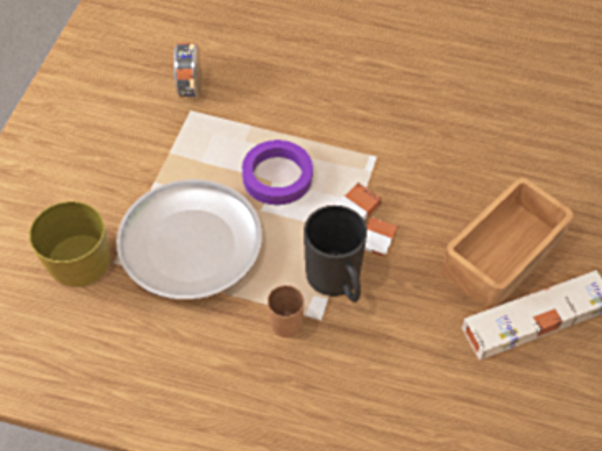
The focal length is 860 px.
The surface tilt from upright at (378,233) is 90°.
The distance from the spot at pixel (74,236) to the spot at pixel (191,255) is 0.17 m.
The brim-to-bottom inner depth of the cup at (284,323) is 0.06 m.
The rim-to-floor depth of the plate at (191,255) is 0.02 m.
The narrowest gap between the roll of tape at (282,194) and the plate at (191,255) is 0.02 m.
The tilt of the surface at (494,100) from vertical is 90°.
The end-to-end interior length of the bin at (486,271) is 0.17 m.
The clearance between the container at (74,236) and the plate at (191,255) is 0.01 m.
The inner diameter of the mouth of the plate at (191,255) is 0.20 m.
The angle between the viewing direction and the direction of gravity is 35°.
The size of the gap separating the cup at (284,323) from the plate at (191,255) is 0.07 m.
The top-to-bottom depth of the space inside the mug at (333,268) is 0.10 m.
